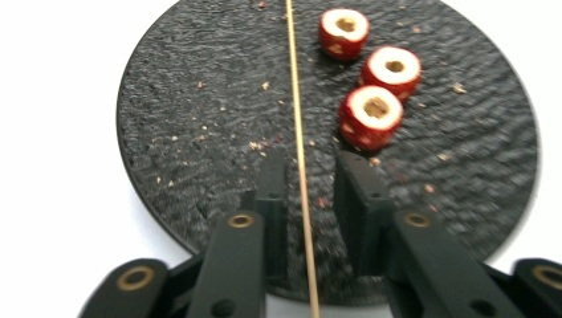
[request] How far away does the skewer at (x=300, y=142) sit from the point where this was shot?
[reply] 145 millimetres
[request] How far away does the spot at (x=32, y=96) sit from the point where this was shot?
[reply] 164 millimetres
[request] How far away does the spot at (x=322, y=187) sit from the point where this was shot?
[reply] 135 millimetres
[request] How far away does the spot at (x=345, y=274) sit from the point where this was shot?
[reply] 109 millimetres
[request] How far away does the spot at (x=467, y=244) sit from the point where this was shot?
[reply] 117 millimetres
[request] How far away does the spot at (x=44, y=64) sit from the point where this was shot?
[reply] 175 millimetres
